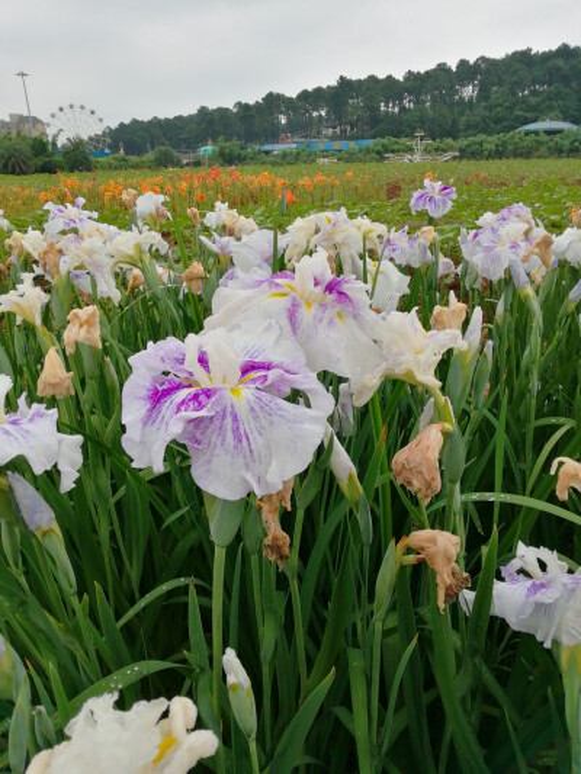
(1) Exceeds 80 mm in width: the light purple iris near [225, 410]?
Solution: Yes.
(2) Length of the drooping brown bloom near [273, 524] (longest side)? Tell me briefly.
Solution: 70 mm end to end.
(3) Give an estimate of the distance between the drooping brown bloom near [273, 524] and the green stem near [260, 639]. Tell me briefly.
Solution: ~147 mm
